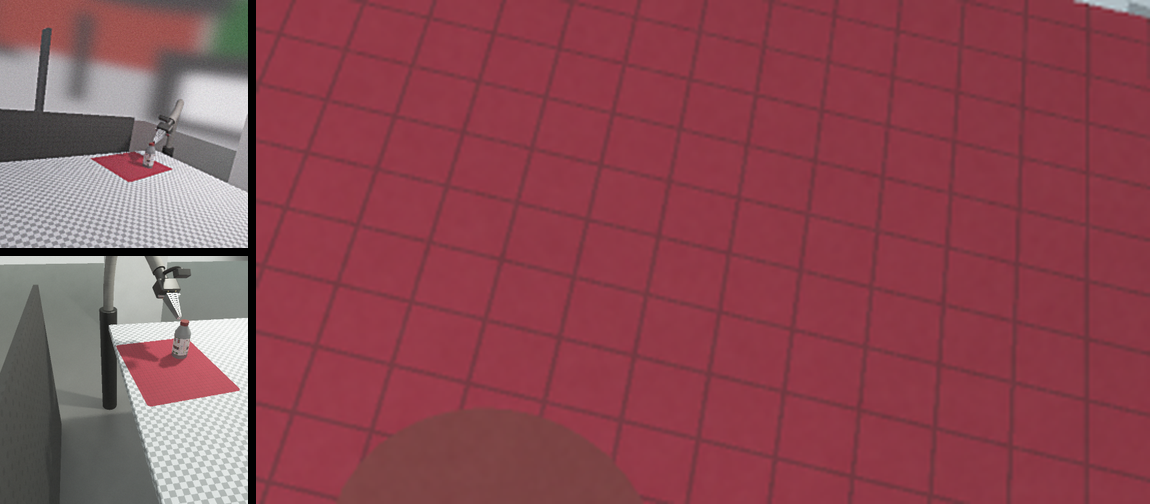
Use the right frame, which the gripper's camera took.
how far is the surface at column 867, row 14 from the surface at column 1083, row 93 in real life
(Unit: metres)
0.054 metres

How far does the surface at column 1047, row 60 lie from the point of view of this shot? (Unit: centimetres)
38.9 centimetres

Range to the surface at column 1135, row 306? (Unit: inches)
13.8 inches

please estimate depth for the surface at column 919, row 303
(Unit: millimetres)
338 millimetres

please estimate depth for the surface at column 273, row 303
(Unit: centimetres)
30.5 centimetres

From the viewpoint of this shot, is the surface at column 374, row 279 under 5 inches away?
No

